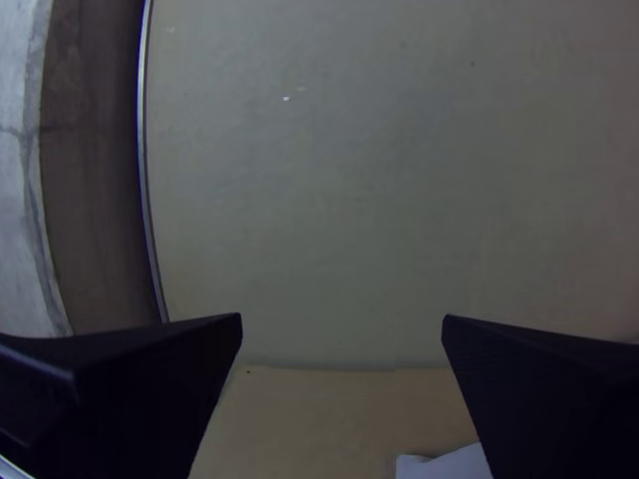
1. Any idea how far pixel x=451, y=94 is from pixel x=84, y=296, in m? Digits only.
0.695
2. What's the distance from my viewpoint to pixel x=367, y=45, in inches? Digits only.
19.6
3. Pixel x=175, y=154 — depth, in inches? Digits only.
23.0
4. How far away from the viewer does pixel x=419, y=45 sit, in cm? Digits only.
48.5
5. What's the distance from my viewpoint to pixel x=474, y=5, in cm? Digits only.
45.2
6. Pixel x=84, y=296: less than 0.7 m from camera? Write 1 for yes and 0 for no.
1
